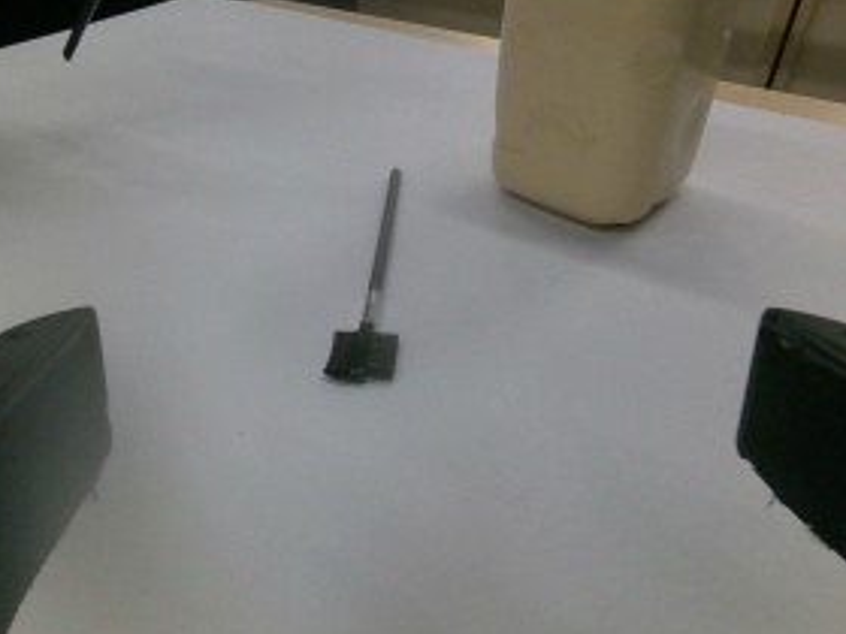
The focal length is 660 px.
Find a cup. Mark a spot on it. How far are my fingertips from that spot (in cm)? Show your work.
Where the fingertips would meet: pixel (413, 323), depth ≈ 11.2 cm
Cup: pixel (617, 7), depth ≈ 25.3 cm
Forward = object depth − fingertip depth = 25.3 − 11.2 = 14.1 cm
Right of the fingertips ≈ 9.1 cm
Down from the fingertips ≈ -11.4 cm
Straight-line distance = √(forward² + right² + down²) = √(14.1² + 9.1² + (-11.4)²) = 20.3 cm
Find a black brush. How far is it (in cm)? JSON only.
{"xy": [364, 348], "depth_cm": 24.8}
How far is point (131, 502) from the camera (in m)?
0.201
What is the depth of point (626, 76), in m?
0.264
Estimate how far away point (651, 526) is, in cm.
18.8
